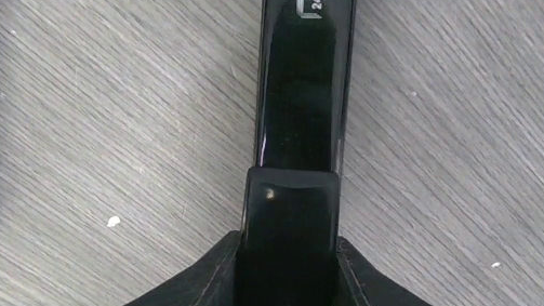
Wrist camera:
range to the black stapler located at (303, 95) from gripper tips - 5.5 cm.
